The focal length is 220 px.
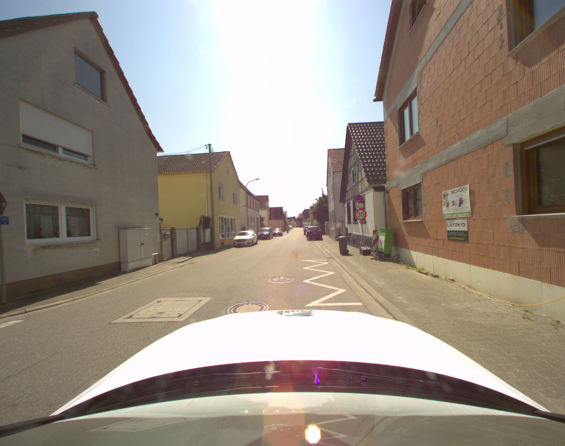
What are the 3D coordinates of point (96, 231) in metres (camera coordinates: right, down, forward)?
(-6.81, 0.32, 8.46)

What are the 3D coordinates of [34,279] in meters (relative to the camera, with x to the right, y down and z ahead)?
(-6.92, 1.57, 6.51)

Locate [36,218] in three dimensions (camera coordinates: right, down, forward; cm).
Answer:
(-735, -13, 697)

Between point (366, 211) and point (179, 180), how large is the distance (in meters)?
15.7

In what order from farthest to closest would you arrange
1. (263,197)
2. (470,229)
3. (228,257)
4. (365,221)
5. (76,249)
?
(263,197), (228,257), (365,221), (76,249), (470,229)

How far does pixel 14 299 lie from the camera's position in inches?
238

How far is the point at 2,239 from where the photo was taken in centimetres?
587

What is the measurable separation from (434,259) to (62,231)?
1146cm

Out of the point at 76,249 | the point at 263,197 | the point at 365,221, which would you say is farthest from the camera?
the point at 263,197

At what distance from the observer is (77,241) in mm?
7855

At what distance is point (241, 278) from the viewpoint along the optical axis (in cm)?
682

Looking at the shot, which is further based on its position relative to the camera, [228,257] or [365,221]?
[228,257]

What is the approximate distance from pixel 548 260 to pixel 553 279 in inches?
10.7

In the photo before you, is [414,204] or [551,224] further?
[414,204]

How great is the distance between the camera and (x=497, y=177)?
13.0ft

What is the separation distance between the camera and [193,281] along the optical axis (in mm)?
6947

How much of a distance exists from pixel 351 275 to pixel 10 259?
9122 mm

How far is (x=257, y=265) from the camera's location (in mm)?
9233

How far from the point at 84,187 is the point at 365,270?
1005cm

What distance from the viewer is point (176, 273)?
345 inches

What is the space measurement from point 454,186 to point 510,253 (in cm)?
199

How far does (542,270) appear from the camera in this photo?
3.22 metres

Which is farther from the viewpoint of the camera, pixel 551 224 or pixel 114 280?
pixel 114 280
